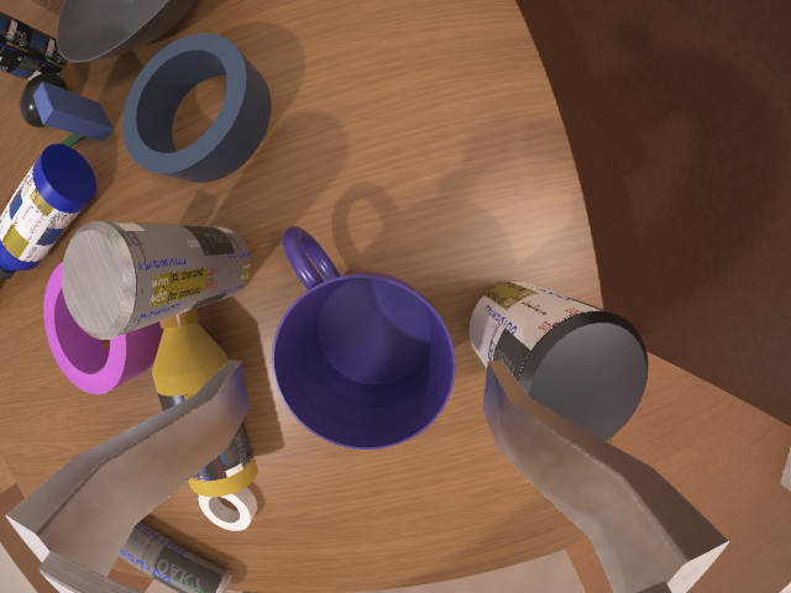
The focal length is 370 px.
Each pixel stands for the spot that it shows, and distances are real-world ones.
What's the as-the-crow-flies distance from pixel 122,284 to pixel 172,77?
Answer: 19 centimetres.
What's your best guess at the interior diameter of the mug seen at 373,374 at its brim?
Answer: 9 centimetres.
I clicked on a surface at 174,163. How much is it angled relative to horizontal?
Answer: 1 degree.
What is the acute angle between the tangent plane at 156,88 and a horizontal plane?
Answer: 90 degrees.
